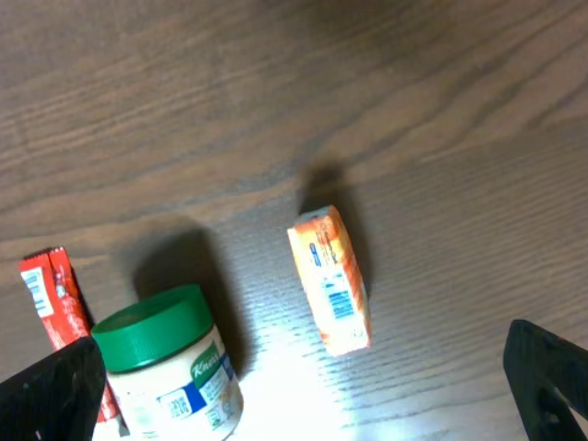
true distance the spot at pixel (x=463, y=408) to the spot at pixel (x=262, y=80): 254 mm
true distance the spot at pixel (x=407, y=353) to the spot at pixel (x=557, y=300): 102 mm
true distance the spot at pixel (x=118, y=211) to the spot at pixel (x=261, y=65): 134 mm
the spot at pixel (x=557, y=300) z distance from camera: 253 mm
